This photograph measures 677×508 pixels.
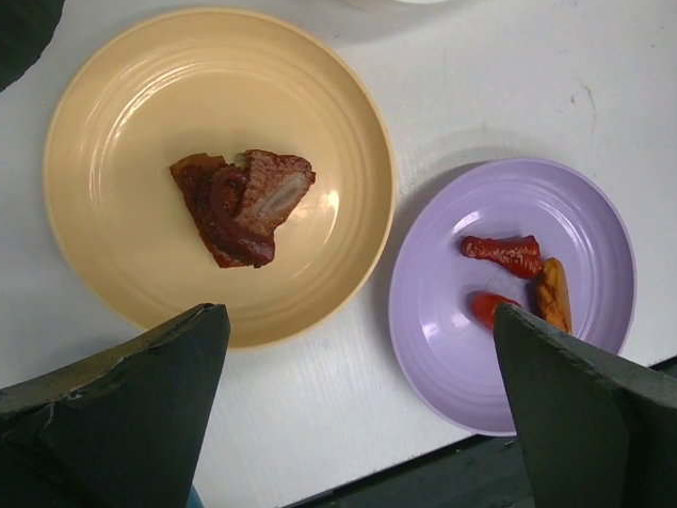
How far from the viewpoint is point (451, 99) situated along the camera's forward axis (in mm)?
324

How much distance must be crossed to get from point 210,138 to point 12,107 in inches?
4.35

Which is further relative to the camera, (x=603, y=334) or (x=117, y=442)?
(x=603, y=334)

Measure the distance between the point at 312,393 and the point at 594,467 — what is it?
260 mm

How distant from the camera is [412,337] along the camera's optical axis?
0.33 meters

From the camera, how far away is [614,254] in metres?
0.34

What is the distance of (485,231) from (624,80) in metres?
0.17

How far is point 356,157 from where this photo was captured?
0.30m

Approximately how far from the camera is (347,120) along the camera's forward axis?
0.30 m

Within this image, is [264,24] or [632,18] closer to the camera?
[264,24]

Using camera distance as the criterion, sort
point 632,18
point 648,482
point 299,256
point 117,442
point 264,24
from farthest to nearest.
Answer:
point 632,18
point 299,256
point 264,24
point 117,442
point 648,482

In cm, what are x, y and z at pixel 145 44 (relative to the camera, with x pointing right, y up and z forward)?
(-10.8, 11.8, 26.5)

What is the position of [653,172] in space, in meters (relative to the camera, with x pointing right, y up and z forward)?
(0.258, 0.067, 0.363)

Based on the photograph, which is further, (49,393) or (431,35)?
(431,35)

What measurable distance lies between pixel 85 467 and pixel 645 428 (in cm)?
8.9

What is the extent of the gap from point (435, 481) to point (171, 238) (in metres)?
0.27

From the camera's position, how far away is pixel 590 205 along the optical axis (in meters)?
0.33

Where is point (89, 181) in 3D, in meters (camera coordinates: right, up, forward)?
(-0.143, 0.041, 0.272)

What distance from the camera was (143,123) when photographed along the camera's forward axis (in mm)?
281

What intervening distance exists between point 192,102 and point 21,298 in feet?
0.51

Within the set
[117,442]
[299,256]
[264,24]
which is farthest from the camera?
[299,256]

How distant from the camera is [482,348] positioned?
13.67 inches

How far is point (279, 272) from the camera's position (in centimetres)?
30.8
